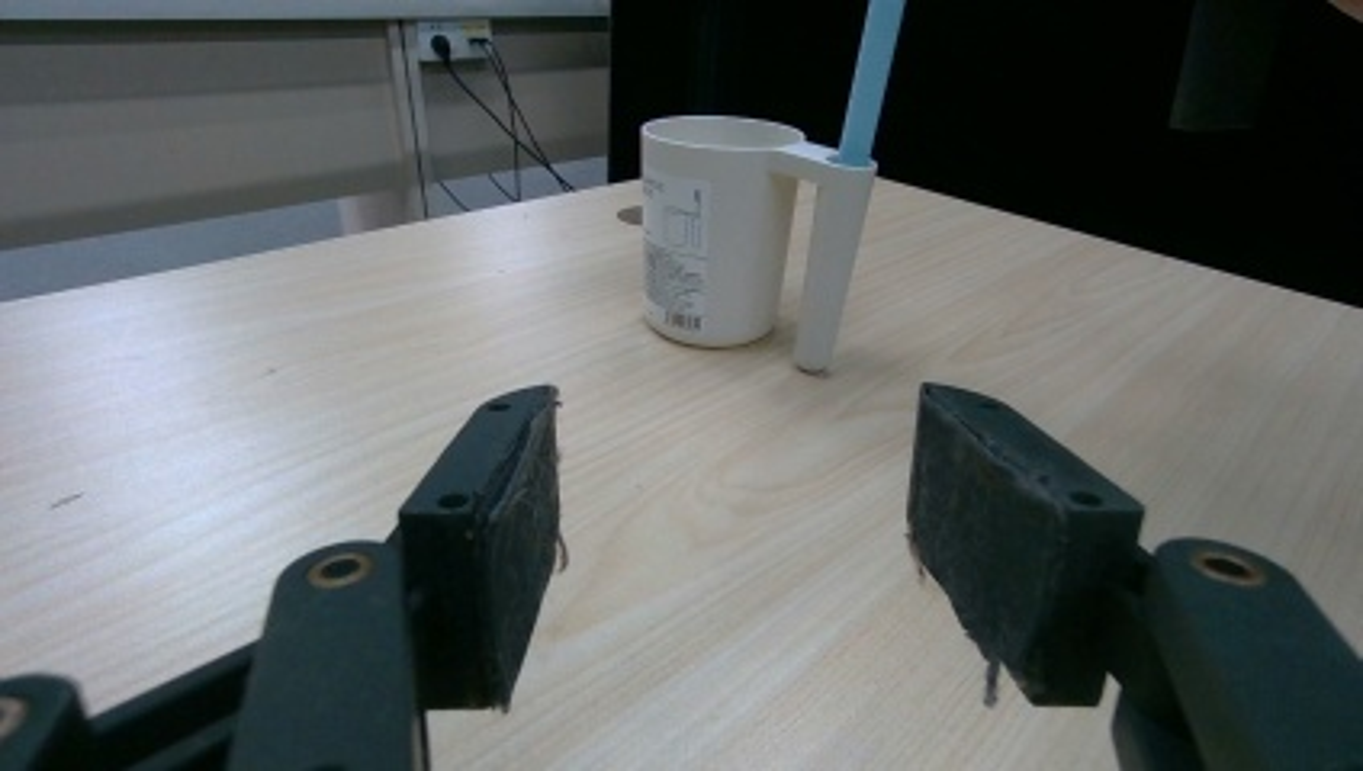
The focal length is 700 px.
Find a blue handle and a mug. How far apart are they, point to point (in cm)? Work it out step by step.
Blue handle: pixel (872, 75), depth ≈ 27.3 cm
Mug: pixel (718, 226), depth ≈ 30.8 cm
Gap in the image plane ≈ 7.9 cm
Depth gap = 30.8 − 27.3 = 3.5 cm
Straight-line distance = √(gap in the image plane² + depth gap²) = √(7.9² + 3.5²) = 8.6 cm
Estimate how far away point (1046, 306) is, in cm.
41.4
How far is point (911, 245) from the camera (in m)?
0.496
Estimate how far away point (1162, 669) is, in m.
0.061
